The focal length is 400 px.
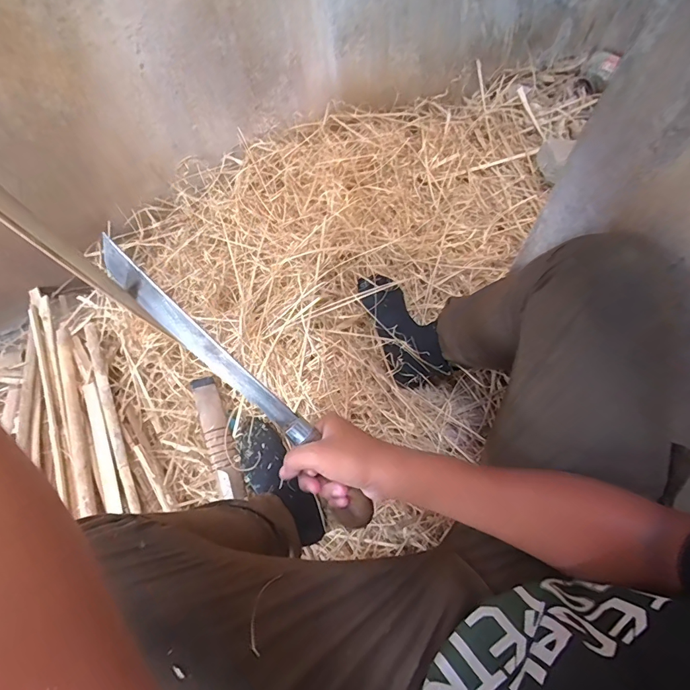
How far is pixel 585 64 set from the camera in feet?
3.535

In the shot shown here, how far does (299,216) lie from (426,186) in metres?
0.312

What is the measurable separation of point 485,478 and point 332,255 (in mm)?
557

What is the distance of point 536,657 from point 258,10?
947 mm

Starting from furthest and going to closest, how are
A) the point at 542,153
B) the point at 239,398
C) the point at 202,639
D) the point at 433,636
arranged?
the point at 542,153
the point at 239,398
the point at 433,636
the point at 202,639

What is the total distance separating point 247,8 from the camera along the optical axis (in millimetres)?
698

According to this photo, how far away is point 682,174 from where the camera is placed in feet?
1.223

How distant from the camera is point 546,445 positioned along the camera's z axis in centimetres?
40.8

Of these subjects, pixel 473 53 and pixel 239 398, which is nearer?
pixel 239 398

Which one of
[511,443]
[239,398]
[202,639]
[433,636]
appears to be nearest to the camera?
[202,639]

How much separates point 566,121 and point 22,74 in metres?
1.142

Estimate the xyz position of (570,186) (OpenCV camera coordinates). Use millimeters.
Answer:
(272, -191, 486)

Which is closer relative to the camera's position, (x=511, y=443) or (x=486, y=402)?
(x=511, y=443)

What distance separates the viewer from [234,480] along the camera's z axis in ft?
2.347

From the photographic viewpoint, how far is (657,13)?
32.7 cm

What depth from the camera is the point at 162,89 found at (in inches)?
27.98

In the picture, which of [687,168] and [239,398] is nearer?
[687,168]

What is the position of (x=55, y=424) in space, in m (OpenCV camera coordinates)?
(-0.536, 0.147, 0.746)

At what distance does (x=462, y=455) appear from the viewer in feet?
2.321

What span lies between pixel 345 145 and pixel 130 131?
1.377ft

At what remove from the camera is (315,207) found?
82.4 cm

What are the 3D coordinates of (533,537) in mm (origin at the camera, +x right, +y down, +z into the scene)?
(166, 170, 355)

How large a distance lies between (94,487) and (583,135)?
88.8 centimetres
